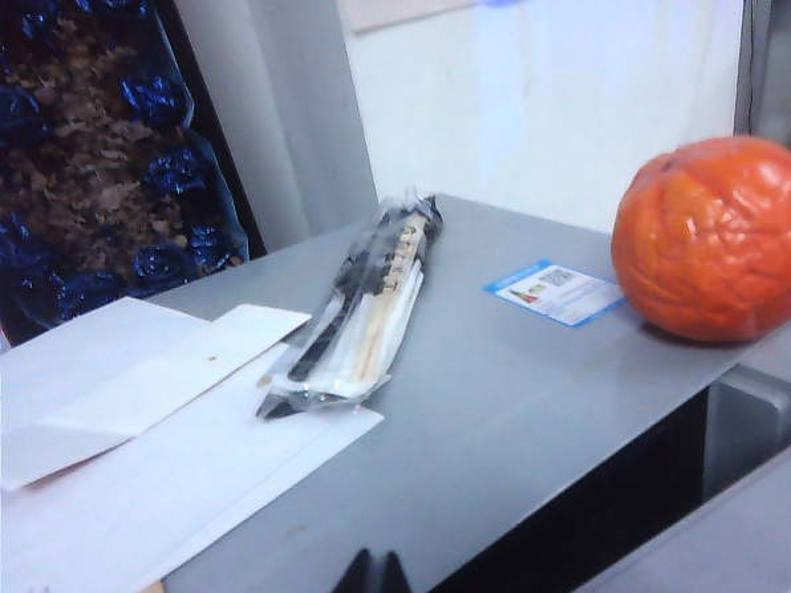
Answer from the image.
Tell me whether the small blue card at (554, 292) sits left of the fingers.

Nope

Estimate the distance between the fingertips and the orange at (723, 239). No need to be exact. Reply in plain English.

I estimate 0.16 m.

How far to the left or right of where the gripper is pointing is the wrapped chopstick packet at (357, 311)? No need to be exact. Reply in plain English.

I'd say 0.03 m left.

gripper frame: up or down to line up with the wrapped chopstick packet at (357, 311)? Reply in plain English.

It's down.

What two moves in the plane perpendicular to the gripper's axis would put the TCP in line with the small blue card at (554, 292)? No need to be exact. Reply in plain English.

The gripper should go 0.07 m right and 0.05 m down.

